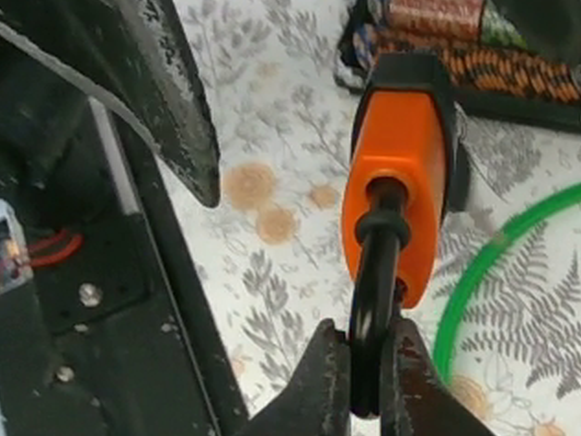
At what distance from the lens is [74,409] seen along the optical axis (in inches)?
19.87

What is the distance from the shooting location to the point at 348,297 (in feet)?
1.684

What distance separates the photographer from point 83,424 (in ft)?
1.636

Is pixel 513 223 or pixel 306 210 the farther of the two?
pixel 306 210

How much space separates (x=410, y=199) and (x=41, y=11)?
8.2cm

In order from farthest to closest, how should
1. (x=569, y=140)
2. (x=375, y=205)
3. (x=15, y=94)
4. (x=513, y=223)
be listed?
1. (x=569, y=140)
2. (x=513, y=223)
3. (x=15, y=94)
4. (x=375, y=205)

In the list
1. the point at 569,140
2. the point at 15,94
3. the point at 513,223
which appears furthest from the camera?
the point at 569,140

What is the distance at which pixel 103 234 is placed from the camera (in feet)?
1.856

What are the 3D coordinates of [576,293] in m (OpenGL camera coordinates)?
(0.180, -0.047, -0.484)

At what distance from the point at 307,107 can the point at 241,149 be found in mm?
59

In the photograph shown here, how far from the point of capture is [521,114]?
21.16 inches

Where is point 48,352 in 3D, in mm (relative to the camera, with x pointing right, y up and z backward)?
(-154, -87, -529)

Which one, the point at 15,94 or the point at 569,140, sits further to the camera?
the point at 569,140

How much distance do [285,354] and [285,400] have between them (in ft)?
1.327

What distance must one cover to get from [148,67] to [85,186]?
0.438m

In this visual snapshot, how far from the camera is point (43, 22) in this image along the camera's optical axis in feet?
0.540

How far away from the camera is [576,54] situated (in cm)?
16.7

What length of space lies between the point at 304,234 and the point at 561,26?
38.7 cm

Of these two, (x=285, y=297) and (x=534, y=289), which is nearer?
(x=534, y=289)

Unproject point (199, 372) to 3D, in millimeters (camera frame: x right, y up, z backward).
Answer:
(-56, -97, -506)

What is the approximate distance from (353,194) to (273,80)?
0.472m

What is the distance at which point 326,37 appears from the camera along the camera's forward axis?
634mm

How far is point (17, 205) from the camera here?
54.5 centimetres
